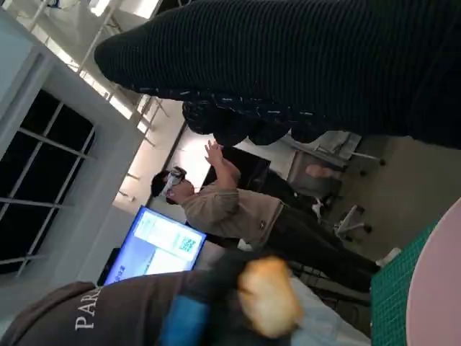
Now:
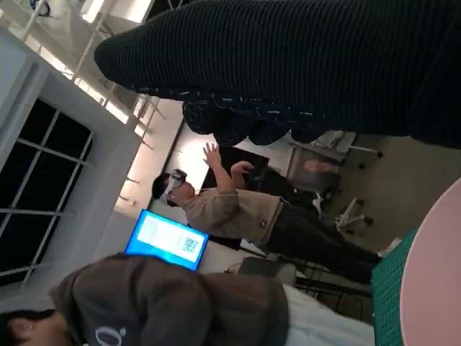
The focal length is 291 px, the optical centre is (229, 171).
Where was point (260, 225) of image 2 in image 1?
[259, 226]
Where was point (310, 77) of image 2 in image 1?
on the gripper
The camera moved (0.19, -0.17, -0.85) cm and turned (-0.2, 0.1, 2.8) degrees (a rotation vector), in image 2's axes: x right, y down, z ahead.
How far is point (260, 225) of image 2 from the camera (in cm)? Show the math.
Same point in image 1: (259, 226)
Lens distortion: small
Corrected for the turn = (259, 226) rotated by (0.2, -0.1, -2.8) degrees = (261, 223)
Shift in y = 223 - 225 = -2 px, too small to triangulate
Depth ≈ 136.2 cm
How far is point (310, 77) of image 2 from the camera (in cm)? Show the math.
Same point in image 1: it moves with the camera, so can't triangulate
Depth ≈ 7.2 cm
